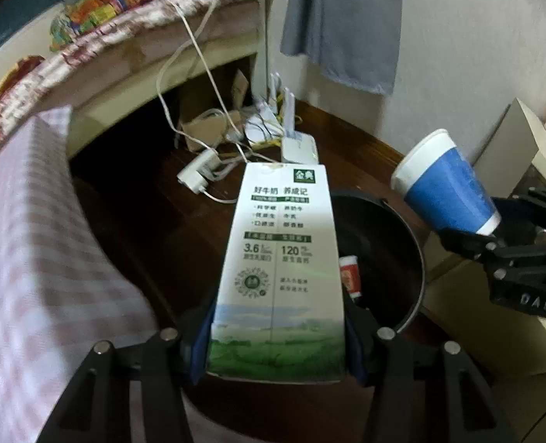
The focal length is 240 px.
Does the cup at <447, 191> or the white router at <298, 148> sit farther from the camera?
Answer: white router
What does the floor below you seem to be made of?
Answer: Dark wood or wood-look boards.
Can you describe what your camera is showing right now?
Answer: A milk carton is held up in a gripper beside a bed, with a trash bin on the dark floor behind it, a second gripper holding a paper cup on the right, and cables and a router near the wall.
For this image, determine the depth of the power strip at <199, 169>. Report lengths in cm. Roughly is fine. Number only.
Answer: 65
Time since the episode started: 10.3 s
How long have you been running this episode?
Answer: 10.3 s
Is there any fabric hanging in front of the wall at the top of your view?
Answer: Yes, a grey cloth is hanging there.
